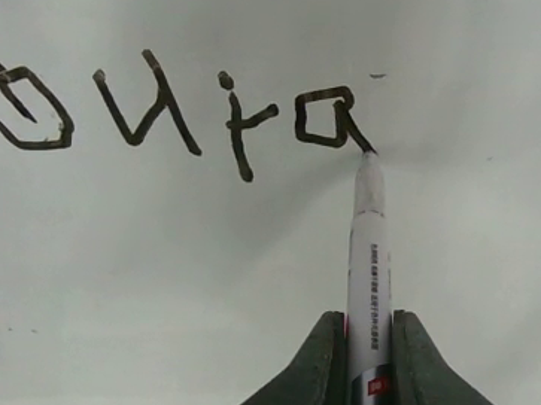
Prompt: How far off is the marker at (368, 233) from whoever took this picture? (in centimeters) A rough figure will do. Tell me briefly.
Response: The distance from the camera to the marker at (368, 233) is 14 centimeters.

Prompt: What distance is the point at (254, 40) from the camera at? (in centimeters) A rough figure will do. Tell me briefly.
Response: Measured from the camera, the point at (254, 40) is 16 centimeters away.

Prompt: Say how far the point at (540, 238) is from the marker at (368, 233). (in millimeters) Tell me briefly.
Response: As the crow flies, the point at (540, 238) to the marker at (368, 233) is 91 millimeters.

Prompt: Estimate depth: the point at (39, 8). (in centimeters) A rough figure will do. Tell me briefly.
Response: Seen from the camera, the point at (39, 8) lies at a depth of 16 centimeters.

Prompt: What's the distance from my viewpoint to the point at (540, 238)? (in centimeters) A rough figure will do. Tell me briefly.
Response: The distance between the lens and the point at (540, 238) is 20 centimeters.

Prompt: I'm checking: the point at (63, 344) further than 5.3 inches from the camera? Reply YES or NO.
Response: YES

